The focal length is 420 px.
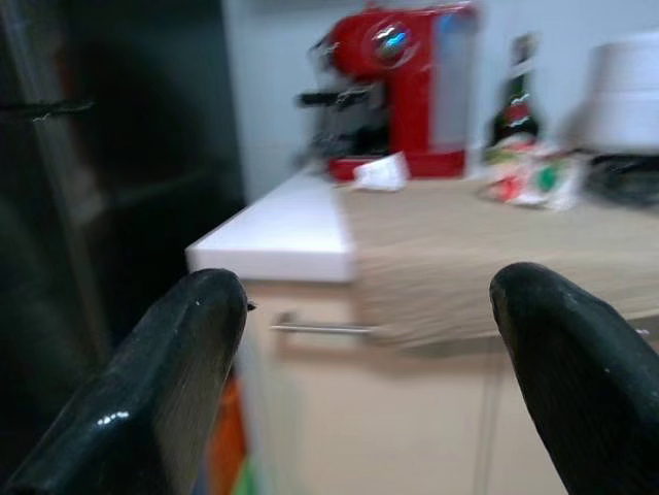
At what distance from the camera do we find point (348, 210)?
0.600 m

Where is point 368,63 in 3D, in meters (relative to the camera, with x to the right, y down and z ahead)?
(0.057, -0.306, 0.687)

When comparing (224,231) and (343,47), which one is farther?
(343,47)

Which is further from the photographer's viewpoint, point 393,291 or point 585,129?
point 585,129

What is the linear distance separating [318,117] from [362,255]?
23.55 inches

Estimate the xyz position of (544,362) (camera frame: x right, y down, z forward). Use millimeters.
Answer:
(39, 21, 78)

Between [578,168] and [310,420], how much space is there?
1.544 ft

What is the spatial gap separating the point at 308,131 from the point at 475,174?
0.398 meters

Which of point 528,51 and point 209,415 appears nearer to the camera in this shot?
point 209,415

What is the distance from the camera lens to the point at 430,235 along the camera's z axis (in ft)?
1.597

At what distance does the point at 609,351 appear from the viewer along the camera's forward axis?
63mm

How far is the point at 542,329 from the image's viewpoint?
0.078 meters

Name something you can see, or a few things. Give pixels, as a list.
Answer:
- red coffee machine (402,84)

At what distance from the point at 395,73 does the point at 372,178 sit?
0.583 feet

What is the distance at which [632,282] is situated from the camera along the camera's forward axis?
0.380 metres

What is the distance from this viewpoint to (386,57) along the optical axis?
67.4cm

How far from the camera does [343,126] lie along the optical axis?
0.936 meters

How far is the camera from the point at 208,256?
1.500 ft
